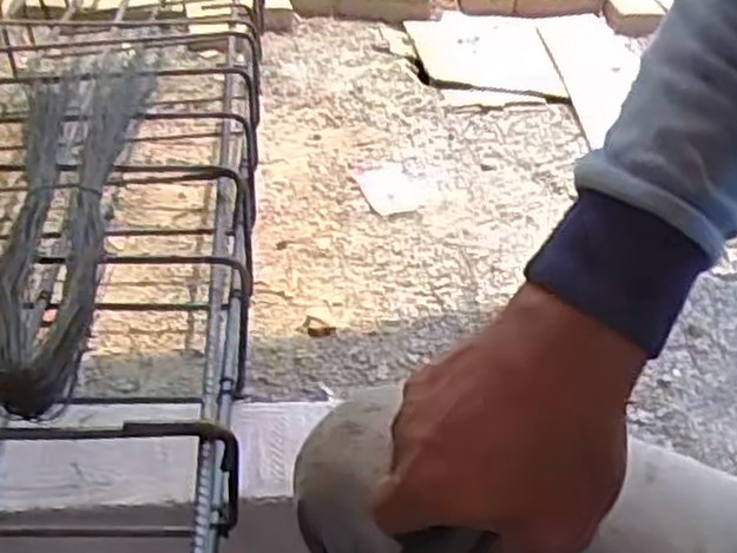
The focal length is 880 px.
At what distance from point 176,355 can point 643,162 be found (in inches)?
31.70

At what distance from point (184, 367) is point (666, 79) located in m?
0.798

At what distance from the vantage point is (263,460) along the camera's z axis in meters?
0.655

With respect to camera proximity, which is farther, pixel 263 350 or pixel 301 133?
pixel 301 133

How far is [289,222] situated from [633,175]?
0.983 meters

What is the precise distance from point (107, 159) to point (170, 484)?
27.8 centimetres

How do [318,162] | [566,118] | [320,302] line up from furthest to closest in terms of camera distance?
[566,118]
[318,162]
[320,302]

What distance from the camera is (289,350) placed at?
1.052 meters

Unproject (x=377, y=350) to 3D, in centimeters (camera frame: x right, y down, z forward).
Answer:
(1.1, 8.9, 106.1)

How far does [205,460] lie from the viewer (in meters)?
0.622

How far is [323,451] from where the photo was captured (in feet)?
1.793

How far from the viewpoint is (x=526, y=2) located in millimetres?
1945

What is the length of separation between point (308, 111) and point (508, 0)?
2.140ft

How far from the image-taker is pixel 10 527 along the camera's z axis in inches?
23.69

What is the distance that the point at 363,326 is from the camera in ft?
3.611

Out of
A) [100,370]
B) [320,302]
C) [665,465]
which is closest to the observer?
[665,465]

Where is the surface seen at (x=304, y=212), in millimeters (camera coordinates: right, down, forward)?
(-94, -94, 1293)

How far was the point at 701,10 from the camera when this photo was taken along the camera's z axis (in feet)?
1.041

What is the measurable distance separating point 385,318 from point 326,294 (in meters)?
0.088

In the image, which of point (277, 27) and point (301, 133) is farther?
point (277, 27)

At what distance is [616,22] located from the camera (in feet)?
6.318

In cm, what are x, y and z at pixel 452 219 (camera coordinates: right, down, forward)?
(12.3, -8.3, 129.5)

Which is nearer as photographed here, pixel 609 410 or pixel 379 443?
pixel 609 410
